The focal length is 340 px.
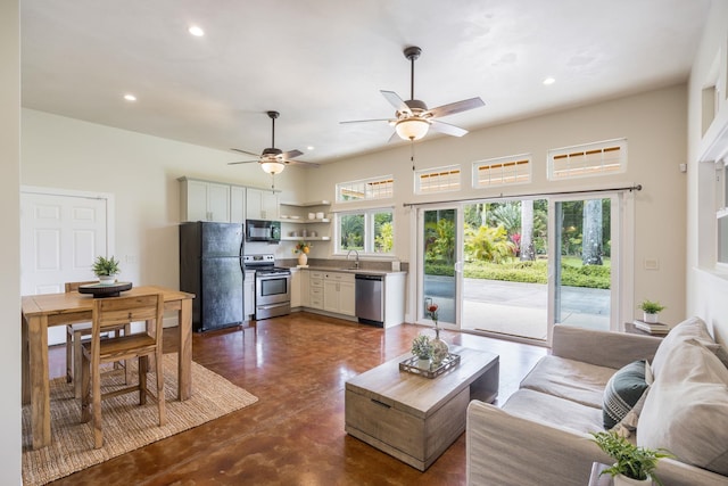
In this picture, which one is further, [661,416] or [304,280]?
[304,280]

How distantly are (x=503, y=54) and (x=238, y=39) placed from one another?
2262 millimetres

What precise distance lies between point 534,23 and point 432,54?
2.62 ft

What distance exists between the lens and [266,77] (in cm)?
345

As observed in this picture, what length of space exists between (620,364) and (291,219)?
5760 millimetres

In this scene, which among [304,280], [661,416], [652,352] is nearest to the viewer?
[661,416]

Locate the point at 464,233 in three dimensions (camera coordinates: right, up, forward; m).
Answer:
(1.57, 0.14, 5.33)

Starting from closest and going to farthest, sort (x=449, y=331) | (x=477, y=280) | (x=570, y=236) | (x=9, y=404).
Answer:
(x=9, y=404) < (x=570, y=236) < (x=449, y=331) < (x=477, y=280)

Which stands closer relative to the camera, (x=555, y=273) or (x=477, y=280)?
(x=555, y=273)

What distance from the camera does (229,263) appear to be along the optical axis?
18.1 ft

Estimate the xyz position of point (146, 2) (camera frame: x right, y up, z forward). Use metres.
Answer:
(-1.50, 1.66, 2.36)

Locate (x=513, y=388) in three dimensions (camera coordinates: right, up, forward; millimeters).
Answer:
(1381, -1344, 3156)

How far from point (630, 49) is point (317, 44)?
268 centimetres

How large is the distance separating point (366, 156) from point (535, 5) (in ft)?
13.9

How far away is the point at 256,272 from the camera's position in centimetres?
605

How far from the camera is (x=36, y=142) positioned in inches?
171

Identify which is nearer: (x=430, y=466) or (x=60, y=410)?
(x=430, y=466)

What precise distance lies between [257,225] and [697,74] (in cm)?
600

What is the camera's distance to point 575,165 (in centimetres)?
432

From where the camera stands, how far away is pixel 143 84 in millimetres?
3572

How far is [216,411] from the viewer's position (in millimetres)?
2756

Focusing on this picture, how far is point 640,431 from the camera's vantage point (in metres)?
1.37

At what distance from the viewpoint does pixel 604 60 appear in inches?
123
